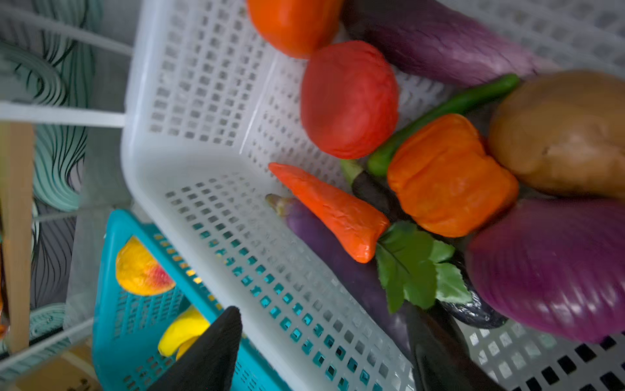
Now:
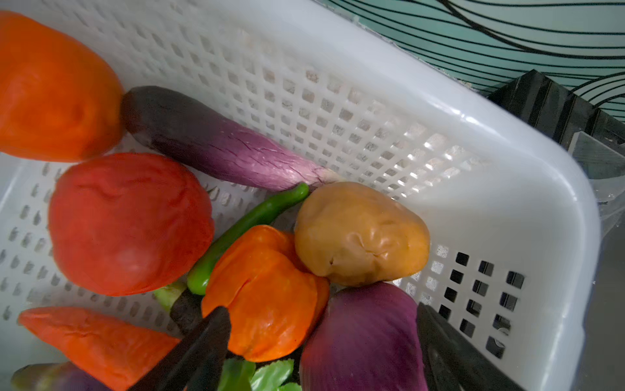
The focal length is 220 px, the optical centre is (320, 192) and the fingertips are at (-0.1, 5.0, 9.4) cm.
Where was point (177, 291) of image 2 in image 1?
[359, 169]
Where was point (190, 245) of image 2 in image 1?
[385, 124]
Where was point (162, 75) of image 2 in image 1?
out of view
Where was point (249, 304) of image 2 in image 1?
[439, 172]
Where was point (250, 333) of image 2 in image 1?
[434, 198]
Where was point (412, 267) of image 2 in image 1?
out of view
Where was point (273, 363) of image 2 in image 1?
[438, 241]
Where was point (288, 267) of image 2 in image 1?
[482, 152]
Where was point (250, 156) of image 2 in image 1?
[455, 41]
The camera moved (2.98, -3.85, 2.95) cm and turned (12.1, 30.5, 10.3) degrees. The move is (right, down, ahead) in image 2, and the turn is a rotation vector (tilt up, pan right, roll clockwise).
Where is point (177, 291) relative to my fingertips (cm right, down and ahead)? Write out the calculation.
Match in image 1: (359, 169)
Lens distortion: small, but non-square pixels can throw off triangulation
Depth ≈ 14.7 cm
Right of the camera ≈ -9.6 cm
Down from the camera ≈ 6.2 cm
From the fingertips = (right, down, depth) - fingertips = (-9.6, 6.2, 14.7) - (-0.1, 5.0, 9.4) = (-9.5, 1.2, 5.3) cm
Is that point where the fingertips would close? no
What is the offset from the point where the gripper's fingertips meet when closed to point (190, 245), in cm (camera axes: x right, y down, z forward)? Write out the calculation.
Match in image 1: (385, 124)
Lens distortion: small, but non-square pixels can throw off triangulation
Depth ≈ 12.5 cm
Right of the camera ≈ -7.4 cm
Down from the camera ≈ 2.8 cm
From the fingertips = (right, down, depth) - fingertips = (-7.4, 2.8, 12.5) - (-0.1, 5.0, 9.4) = (-7.3, -2.2, 3.1) cm
Is that point where the fingertips would close? no
